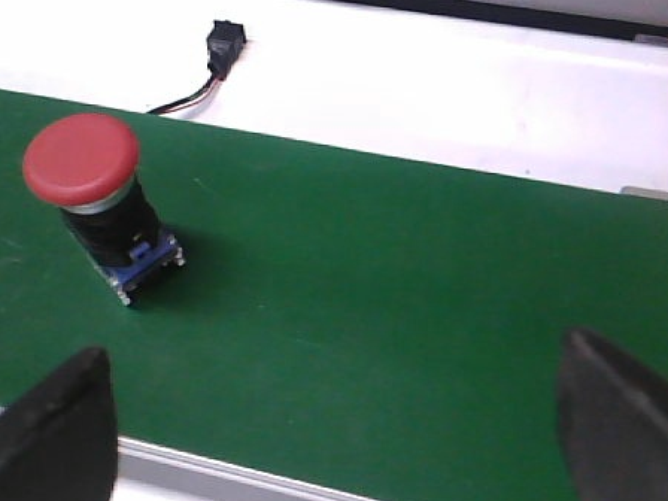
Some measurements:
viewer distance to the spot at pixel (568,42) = 458mm
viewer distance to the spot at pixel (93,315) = 297mm
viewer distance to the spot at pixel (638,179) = 404mm
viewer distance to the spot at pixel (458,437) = 268mm
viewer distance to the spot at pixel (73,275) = 306mm
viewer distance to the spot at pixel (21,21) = 486mm
